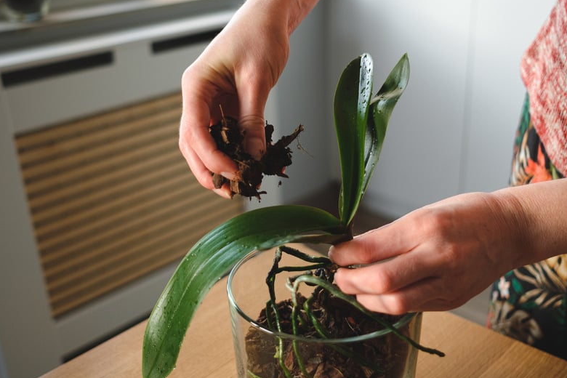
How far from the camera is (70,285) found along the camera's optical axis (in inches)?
71.4

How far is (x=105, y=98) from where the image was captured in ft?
5.69

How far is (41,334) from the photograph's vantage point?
1.72 m

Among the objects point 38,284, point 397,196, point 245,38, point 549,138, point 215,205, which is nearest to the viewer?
point 245,38

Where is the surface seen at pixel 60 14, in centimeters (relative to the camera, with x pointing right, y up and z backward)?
(-72, 56, -192)

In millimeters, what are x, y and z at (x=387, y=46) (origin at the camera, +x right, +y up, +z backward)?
(429, 589, -2504)

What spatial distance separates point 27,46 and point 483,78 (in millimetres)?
1574

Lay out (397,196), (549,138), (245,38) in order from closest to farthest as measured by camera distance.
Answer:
(245,38), (549,138), (397,196)

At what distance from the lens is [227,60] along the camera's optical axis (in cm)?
72

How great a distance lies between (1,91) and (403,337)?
1.30 meters

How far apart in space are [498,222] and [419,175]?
203 centimetres

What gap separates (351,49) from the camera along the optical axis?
2.64m

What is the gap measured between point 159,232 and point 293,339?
1.56 meters

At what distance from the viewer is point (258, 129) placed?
671 mm

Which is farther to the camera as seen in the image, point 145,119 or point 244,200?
point 244,200

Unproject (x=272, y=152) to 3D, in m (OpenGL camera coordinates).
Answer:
(-0.01, 0.04, -0.65)

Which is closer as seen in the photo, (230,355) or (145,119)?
(230,355)

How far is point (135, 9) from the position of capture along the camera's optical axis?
6.57 ft

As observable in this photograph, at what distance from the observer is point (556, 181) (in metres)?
0.63

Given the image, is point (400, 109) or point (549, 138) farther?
point (400, 109)

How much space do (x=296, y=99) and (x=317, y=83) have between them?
0.47 feet

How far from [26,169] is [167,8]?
82 centimetres

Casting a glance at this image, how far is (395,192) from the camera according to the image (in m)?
2.70
